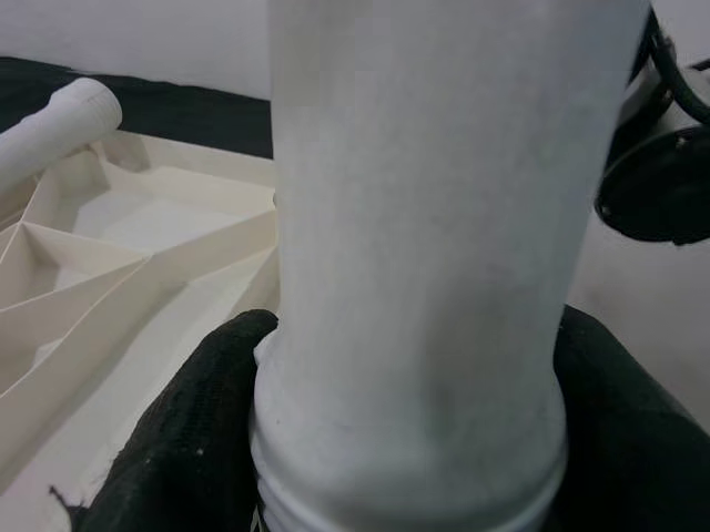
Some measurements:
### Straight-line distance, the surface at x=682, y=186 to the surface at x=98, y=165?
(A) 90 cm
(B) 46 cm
B

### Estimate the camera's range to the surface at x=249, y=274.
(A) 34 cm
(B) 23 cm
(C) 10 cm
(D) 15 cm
A

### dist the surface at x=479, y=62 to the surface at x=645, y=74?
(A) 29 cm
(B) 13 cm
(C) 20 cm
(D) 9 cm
C

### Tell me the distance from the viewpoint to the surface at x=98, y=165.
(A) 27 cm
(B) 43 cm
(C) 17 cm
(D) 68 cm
B

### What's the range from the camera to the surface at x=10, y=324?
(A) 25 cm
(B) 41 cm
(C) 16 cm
A

